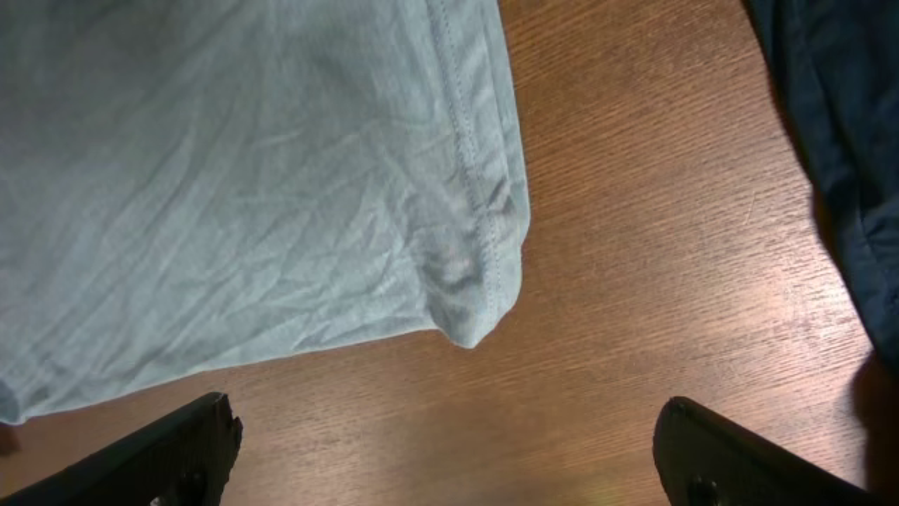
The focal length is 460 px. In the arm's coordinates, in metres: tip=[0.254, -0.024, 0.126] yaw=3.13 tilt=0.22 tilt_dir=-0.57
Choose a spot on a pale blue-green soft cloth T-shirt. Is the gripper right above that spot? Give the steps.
Pale blue-green soft cloth T-shirt: at (263, 190)
Spot straight below the gripper: (498, 238)
Gap right in the picture: about -0.123 m
Gap up in the picture: about 0.020 m
Picture right, in the arm's axes = (cos(yaw), sin(yaw)) = (cos(3.13), sin(3.13)) = (-1.000, 0.012)
Picture up, in the arm's axes = (-sin(yaw), cos(yaw)) = (-0.012, -1.000)
Move = gap right * picture right + gap up * picture up = -0.123 * (-1.000, 0.012) + 0.020 * (-0.012, -1.000) = (0.123, -0.021) m
New position = tip + move = (0.254, -0.024) + (0.123, -0.021) = (0.377, -0.045) m
Distance to move = sqrt(0.123^2 + (-0.021)^2) = 0.125 m
Lined up (within 0.02 m)? 0.125 >= 0.02, so no
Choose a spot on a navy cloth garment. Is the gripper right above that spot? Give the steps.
Navy cloth garment: at (829, 40)
Spot straight below the gripper: (498, 238)
Gap right in the picture: about 0.118 m
Gap up in the picture: about 0.085 m
Picture right, in the arm's axes = (cos(yaw), sin(yaw)) = (cos(3.13), sin(3.13)) = (-1.000, 0.012)
Picture up, in the arm's axes = (-sin(yaw), cos(yaw)) = (-0.012, -1.000)
Move = gap right * picture right + gap up * picture up = 0.118 * (-1.000, 0.012) + 0.085 * (-0.012, -1.000) = (-0.119, -0.084) m
New position = tip + move = (0.254, -0.024) + (-0.119, -0.084) = (0.135, -0.108) m
Distance to move = sqrt((-0.119)^2 + (-0.084)^2) = 0.146 m
Lined up (within 0.02 m)? 0.146 >= 0.02, so no
